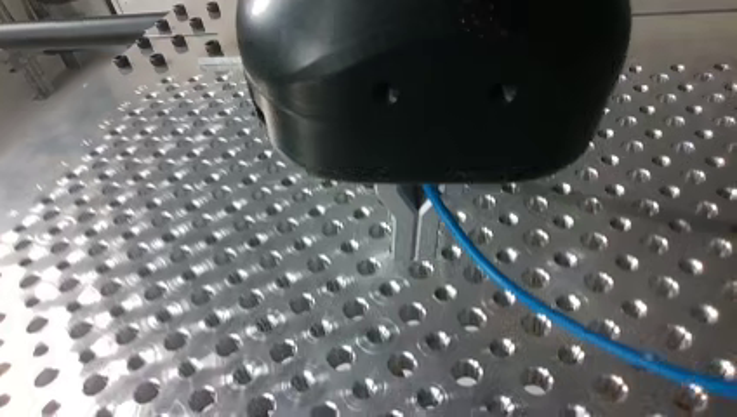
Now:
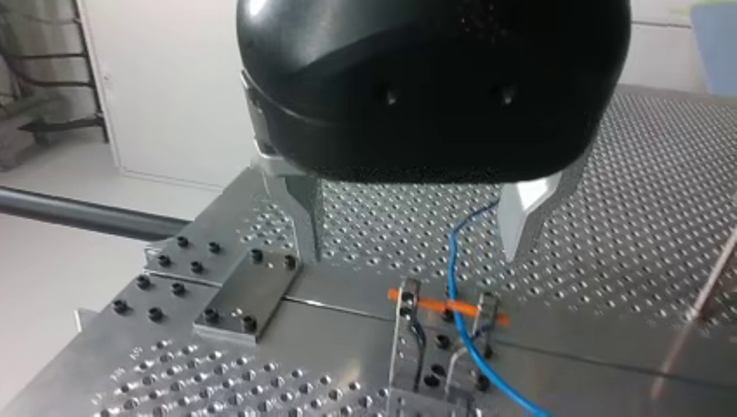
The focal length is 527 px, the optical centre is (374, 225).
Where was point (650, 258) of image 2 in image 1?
out of view
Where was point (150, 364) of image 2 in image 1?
[155, 94]
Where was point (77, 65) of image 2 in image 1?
out of view
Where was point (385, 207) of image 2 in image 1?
out of view
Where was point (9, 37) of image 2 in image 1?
out of view
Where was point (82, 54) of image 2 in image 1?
out of view
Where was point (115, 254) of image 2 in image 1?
hidden
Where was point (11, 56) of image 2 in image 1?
out of view
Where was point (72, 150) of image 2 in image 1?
[102, 67]
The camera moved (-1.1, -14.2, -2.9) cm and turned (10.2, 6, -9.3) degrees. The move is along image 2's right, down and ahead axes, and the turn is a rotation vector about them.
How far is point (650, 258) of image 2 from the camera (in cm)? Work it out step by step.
In image 1: out of view, so can't triangulate
Depth by eye ~ 49.4 cm
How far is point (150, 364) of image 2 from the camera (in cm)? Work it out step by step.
In image 1: (155, 94)
Lens distortion: small
Corrected for the turn = (155, 94) rotated by (-10.2, -6, 9.3) degrees = (114, 148)
Shift in y = 148 - 364 = -216 px
Pixels from centre = 148 - 225 = -77 px
Depth = (focal length * move down - pixels from centre * move ahead) / shift = (527 * (-14.2) - (-77) * (-2.9)) / (-216) = (-7483.4 - 223.3) / (-216) = -7706.7 / (-216) = 35.7 cm
